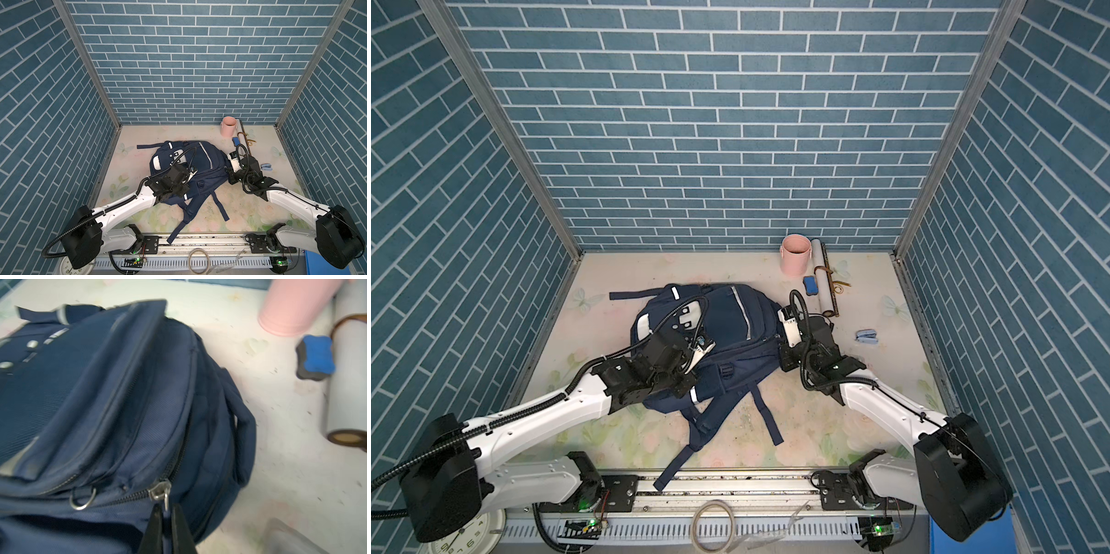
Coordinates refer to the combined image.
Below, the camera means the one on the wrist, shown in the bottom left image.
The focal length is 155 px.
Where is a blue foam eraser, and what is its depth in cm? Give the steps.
Pixel: (316, 355)
Edges: (315, 335), (315, 380)
Size in pixels = 380 - 335 = 45 px
Actual size ≈ 6.7 cm
Depth = focal length × actual size / size in pixels = 155 × 6.7 / 45 = 23.1 cm
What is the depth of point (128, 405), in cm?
10.7
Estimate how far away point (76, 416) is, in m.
0.095
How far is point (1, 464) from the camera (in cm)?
8.6
